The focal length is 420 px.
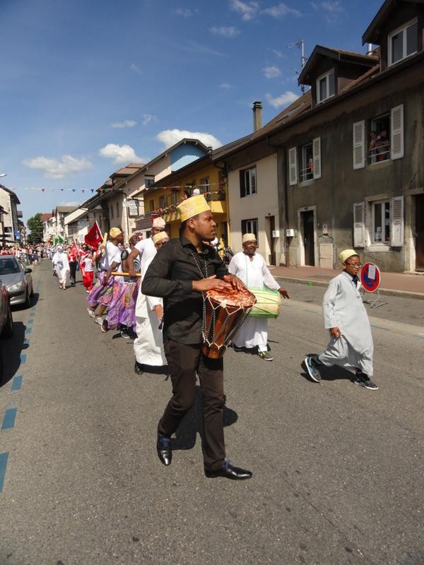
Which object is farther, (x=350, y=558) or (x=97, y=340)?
(x=97, y=340)

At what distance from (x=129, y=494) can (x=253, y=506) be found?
2.68ft

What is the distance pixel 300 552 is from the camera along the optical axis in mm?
2229

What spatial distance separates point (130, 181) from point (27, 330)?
37.0 metres

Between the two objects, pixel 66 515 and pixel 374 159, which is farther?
pixel 374 159

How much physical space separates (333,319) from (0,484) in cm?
334

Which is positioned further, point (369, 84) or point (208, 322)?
point (369, 84)

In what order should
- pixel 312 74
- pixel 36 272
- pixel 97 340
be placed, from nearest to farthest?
pixel 97 340 < pixel 312 74 < pixel 36 272

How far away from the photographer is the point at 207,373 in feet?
9.50

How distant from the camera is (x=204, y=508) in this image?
2600mm

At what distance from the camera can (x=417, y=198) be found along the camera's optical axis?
46.6 ft

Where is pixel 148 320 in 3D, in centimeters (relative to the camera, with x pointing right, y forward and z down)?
(-78, 520, 47)

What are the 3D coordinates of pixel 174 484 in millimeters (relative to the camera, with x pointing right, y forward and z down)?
(-254, 2871, 1386)

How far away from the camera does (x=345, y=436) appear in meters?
3.46

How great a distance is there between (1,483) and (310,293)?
10657 millimetres

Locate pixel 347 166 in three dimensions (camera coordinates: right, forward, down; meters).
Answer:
(5.38, 16.67, -4.62)

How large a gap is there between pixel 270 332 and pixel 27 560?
18.2ft

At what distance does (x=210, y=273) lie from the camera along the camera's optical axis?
301 cm

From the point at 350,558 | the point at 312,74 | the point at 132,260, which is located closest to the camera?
the point at 350,558

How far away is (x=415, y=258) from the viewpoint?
14.5 metres

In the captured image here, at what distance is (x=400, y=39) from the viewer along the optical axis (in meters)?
14.7

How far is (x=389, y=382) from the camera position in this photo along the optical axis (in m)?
4.68

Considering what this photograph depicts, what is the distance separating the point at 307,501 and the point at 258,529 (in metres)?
0.41
